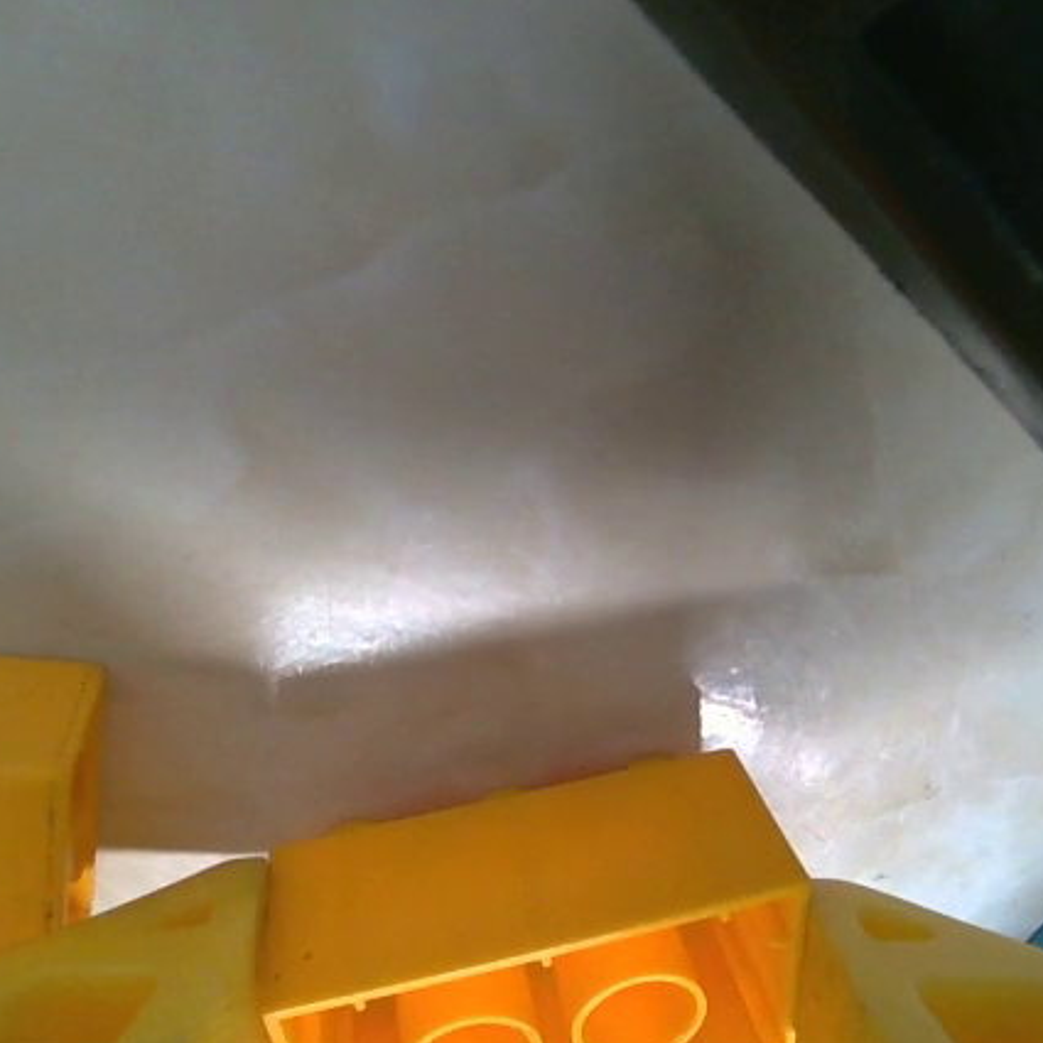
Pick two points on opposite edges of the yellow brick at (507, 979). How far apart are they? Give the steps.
Real span: about 4.7 cm
Edge pixels: (271, 1030), (806, 915)
Apparent span = sqrt((806 - 271)^2 + (1030 - 915)^2) = 547 px
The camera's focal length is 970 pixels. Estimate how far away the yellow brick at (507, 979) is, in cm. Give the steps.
Depth = focal length * real span / apparent span = 970 * 4.7 / 547 = 8.3 cm
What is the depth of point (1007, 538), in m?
0.100
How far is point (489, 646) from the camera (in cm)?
9.4
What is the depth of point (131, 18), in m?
0.064
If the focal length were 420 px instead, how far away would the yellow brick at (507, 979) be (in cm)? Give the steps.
Depth = focal length * real span / apparent span = 420 * 4.7 / 547 = 3.6 cm
